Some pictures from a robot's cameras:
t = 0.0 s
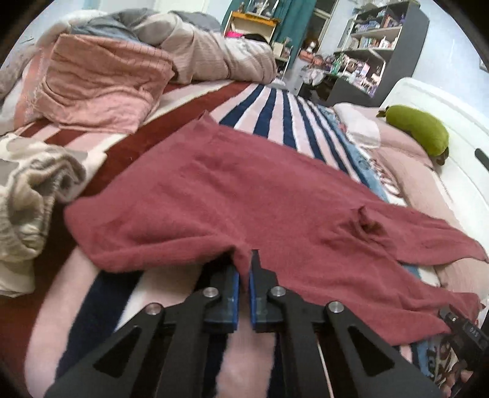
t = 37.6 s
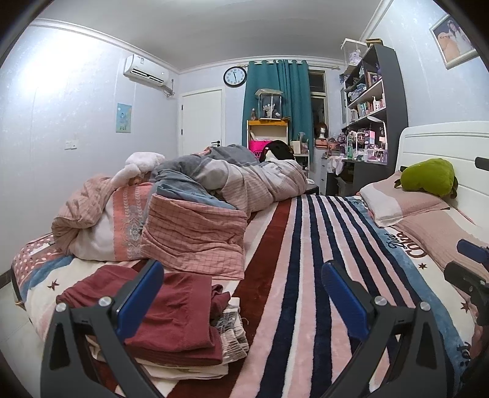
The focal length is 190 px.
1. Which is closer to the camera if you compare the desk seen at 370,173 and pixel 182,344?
The closer one is pixel 182,344.
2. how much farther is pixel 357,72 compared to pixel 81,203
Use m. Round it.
Estimated 1.12 meters.
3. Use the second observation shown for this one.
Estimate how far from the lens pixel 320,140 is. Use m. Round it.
The depth is 2.68 meters.
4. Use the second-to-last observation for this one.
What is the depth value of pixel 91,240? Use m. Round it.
It's about 0.10 meters away.
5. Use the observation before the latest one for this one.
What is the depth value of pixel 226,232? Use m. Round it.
About 0.15 meters from the camera.
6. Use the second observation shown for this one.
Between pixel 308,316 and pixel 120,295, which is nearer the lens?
Going with pixel 120,295.
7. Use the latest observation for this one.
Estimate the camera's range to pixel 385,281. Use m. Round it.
That's 0.36 meters.
